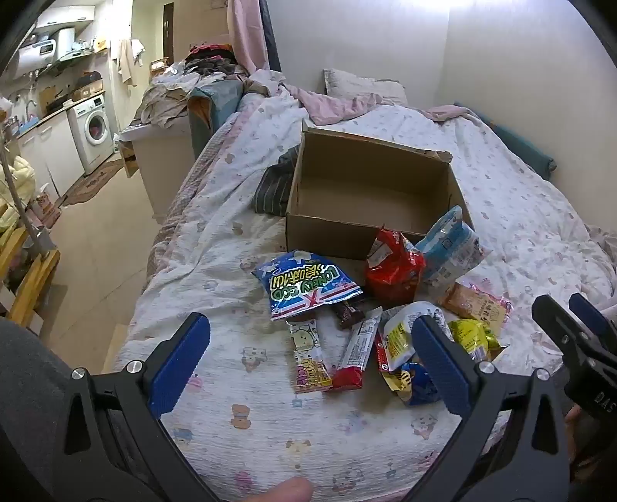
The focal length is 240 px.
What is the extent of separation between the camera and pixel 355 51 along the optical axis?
1.254 meters

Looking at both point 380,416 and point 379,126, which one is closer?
point 380,416

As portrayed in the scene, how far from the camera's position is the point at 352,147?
0.377 m

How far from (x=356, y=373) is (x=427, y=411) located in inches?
3.72

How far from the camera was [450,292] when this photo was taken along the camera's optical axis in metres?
0.309

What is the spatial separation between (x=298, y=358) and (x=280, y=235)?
0.659 feet

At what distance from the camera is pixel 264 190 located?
1.364 ft

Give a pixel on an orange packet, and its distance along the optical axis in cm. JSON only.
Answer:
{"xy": [474, 305], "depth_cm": 28.0}

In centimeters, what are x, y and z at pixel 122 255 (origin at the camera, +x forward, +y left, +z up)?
(92.3, 94.3, -3.7)

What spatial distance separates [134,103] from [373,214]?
321.5 centimetres

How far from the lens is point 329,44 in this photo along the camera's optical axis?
1.213 metres

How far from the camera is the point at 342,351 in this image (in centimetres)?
24.3

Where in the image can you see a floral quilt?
[521,216]

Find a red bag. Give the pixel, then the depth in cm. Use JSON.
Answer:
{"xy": [393, 267], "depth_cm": 26.3}

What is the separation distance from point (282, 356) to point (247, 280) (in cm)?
11.5

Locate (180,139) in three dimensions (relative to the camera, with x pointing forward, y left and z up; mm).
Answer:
(678, 452, 379)

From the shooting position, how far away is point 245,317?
272 mm

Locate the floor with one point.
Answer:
(100, 239)

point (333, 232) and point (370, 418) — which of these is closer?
point (370, 418)

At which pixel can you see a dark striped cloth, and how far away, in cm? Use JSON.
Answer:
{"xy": [274, 185], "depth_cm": 42.0}

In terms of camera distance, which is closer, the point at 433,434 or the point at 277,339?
the point at 433,434

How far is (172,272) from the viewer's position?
1.051ft

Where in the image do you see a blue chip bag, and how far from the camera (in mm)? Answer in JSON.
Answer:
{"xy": [305, 284], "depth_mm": 261}
